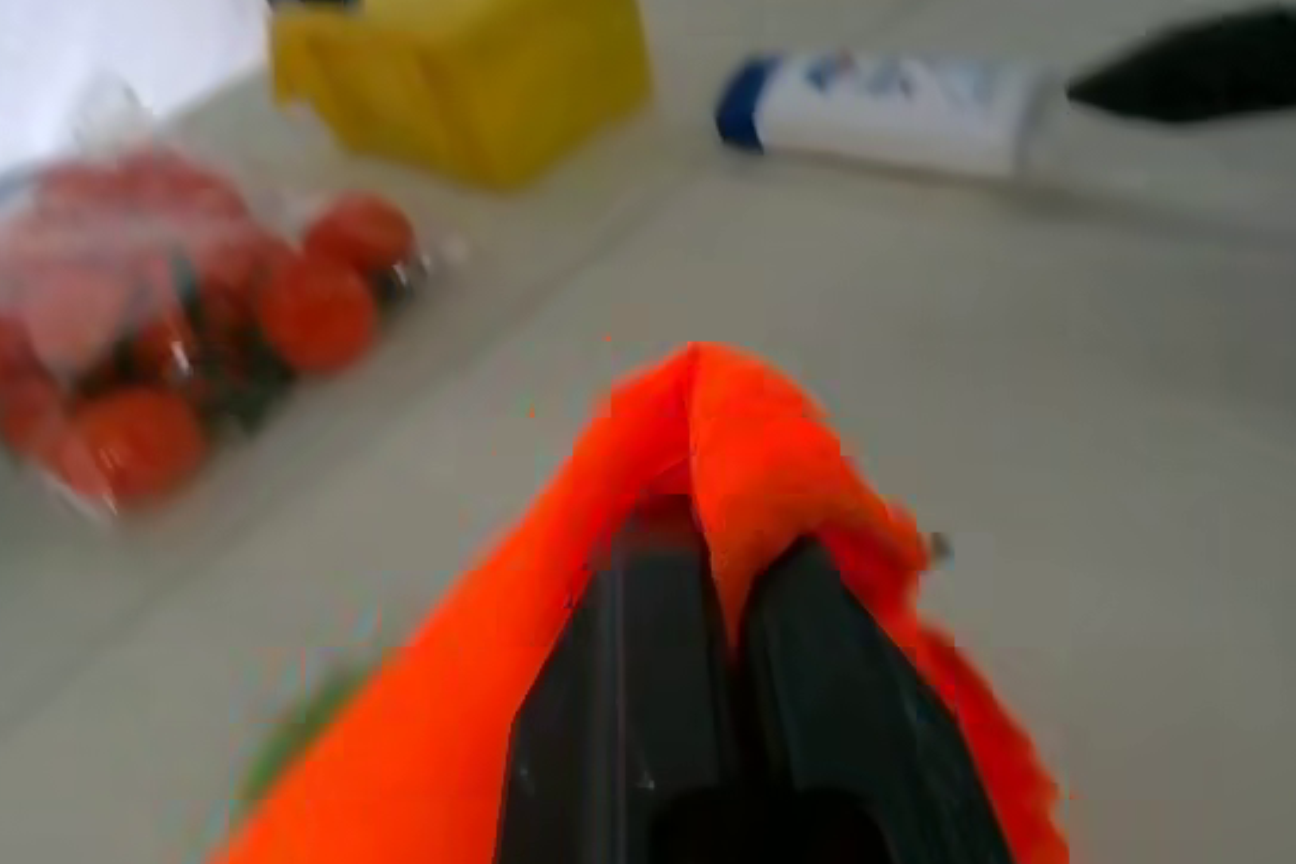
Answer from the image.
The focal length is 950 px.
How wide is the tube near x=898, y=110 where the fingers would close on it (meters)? Just about 0.040 m.
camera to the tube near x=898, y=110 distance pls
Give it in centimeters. About 33.1 cm.
